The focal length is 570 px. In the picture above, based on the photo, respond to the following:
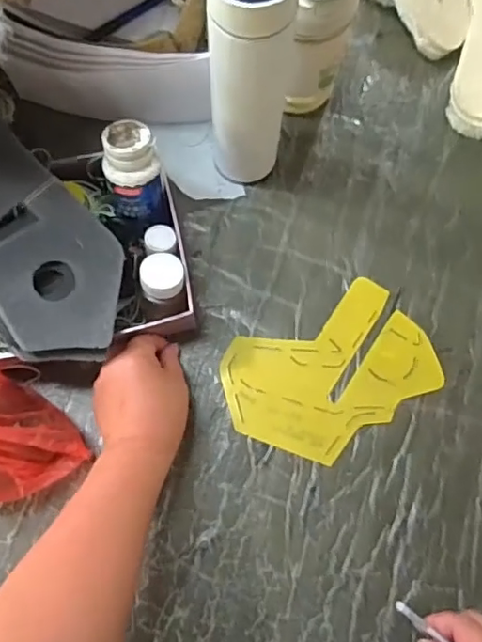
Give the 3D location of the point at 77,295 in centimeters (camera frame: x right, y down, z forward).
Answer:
(-13.2, -2.0, 45.6)

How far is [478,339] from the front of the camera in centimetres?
54.1

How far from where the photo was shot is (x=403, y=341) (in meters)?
0.535

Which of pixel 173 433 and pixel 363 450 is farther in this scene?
pixel 363 450

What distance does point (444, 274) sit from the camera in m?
0.554

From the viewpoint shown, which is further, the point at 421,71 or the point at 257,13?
the point at 421,71

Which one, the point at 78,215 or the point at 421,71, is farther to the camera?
the point at 421,71

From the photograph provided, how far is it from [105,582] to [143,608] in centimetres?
14.0

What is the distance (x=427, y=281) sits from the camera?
551 mm

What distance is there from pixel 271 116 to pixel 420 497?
0.361 meters

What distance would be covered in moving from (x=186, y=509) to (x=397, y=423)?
206 mm

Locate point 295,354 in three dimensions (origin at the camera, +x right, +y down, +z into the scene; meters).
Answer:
(0.051, 0.032, 0.535)

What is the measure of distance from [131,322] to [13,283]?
0.110 meters

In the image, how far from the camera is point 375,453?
51.2 centimetres

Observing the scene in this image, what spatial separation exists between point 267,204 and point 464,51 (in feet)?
0.867

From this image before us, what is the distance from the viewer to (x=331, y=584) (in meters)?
0.480

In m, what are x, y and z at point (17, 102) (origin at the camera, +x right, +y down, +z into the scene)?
(-0.241, -0.235, 0.608)

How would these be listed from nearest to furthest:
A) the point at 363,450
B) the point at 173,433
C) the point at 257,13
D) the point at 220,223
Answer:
the point at 257,13 → the point at 173,433 → the point at 363,450 → the point at 220,223

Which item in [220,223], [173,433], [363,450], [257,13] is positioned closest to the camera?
[257,13]

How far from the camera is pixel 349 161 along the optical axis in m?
0.589

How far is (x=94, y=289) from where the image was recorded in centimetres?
46.0

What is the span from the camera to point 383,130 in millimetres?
596

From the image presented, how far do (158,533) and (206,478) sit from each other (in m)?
0.061
